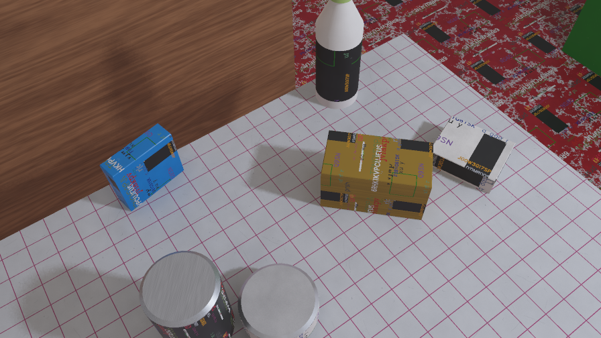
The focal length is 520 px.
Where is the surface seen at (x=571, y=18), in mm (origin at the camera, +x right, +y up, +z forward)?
(1167, 648, 2225)

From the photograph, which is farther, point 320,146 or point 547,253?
point 320,146

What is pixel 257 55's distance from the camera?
1177mm

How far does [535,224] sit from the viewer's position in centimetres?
62.0

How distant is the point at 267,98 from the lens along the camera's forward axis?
1.303 meters

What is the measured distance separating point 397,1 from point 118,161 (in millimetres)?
1986

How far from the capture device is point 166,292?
0.465 meters

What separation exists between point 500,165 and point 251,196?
1.018 feet

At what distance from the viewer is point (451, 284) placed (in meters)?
0.578

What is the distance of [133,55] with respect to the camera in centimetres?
98.1

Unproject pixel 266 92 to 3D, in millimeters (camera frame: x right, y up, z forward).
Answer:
(-84, 189, 1284)

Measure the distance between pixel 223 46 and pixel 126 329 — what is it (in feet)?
2.272

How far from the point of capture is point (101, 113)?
3.374 ft

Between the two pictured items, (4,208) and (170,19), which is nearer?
(170,19)

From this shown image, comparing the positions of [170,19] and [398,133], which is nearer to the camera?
[398,133]

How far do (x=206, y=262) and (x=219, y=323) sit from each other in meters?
0.063

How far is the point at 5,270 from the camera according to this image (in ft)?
1.974

